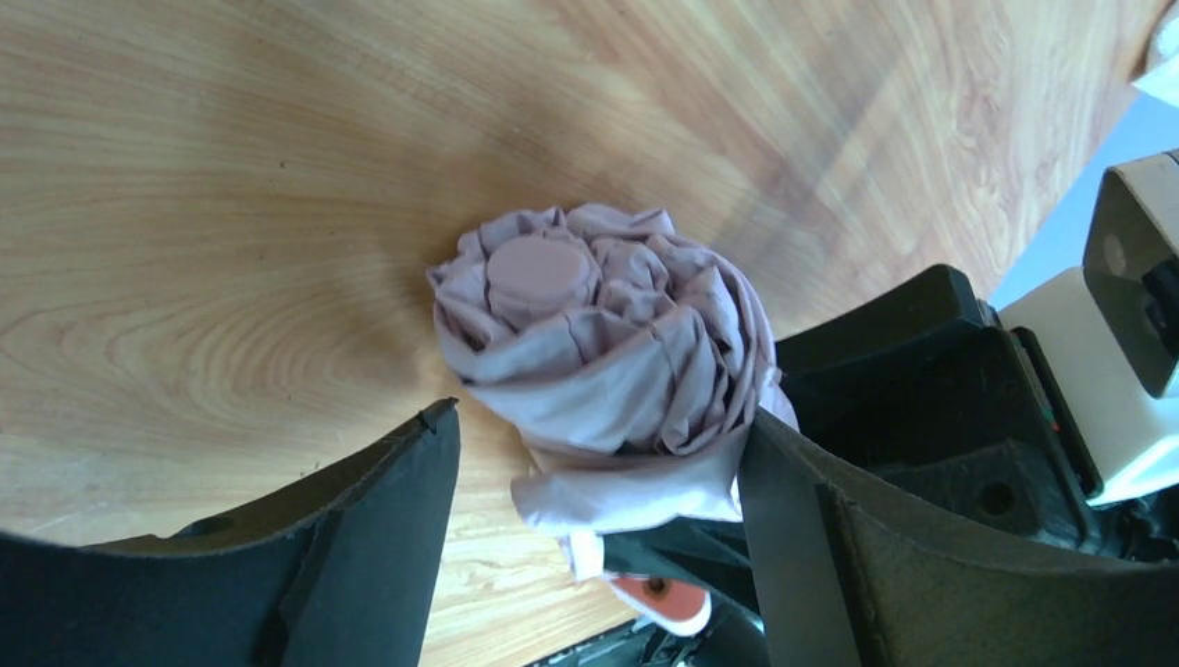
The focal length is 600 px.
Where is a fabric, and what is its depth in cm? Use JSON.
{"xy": [604, 325], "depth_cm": 12.4}
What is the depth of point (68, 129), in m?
0.09
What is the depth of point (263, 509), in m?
0.08
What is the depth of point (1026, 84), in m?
0.35
